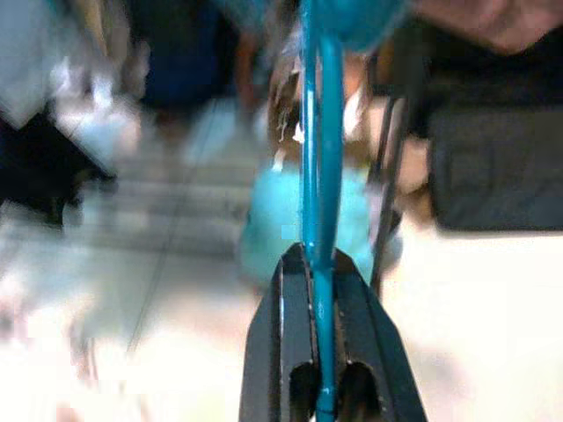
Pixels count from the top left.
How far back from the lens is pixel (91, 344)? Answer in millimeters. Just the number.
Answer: 906
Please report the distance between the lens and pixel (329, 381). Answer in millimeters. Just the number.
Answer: 67
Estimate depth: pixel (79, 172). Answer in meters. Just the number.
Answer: 0.881
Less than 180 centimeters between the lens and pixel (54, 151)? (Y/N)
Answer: Y
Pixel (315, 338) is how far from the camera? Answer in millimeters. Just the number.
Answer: 69
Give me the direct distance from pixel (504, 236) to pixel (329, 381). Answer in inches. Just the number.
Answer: 46.2
